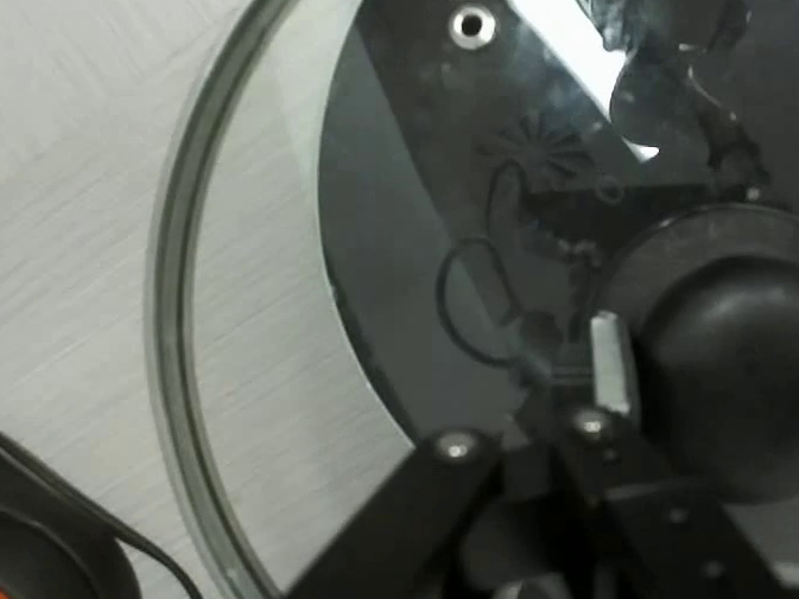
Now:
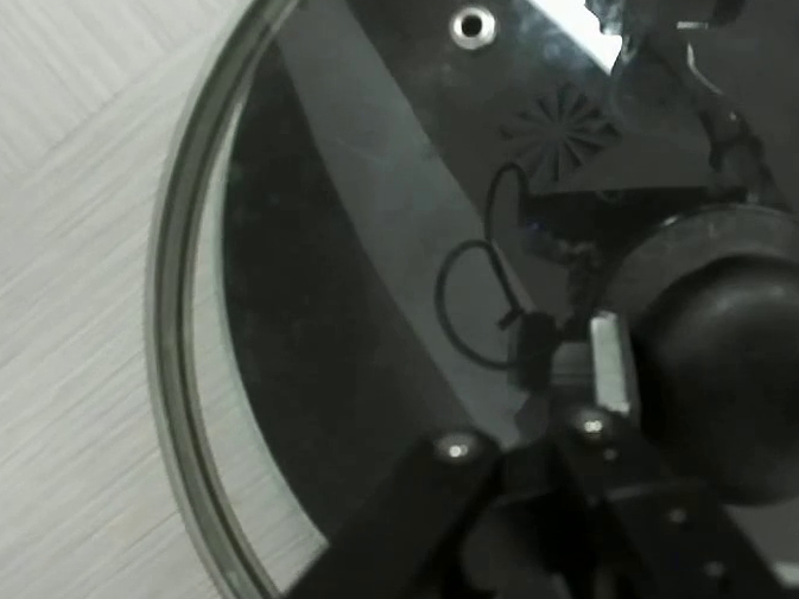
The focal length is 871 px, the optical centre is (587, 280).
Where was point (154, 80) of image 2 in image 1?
hidden
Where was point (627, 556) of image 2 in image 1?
on the gripper
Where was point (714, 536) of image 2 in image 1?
on the gripper
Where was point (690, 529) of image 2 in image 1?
on the gripper
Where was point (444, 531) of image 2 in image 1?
on the gripper
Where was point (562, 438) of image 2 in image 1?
on the gripper
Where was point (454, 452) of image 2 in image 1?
on the gripper
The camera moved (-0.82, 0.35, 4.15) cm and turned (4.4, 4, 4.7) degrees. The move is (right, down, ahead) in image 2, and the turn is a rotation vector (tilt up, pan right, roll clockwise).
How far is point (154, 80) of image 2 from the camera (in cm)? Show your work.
Match in image 1: hidden, so can't triangulate
Depth ≈ 31.7 cm
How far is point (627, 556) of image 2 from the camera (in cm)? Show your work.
Match in image 1: it moves with the camera, so can't triangulate
Depth ≈ 9.7 cm
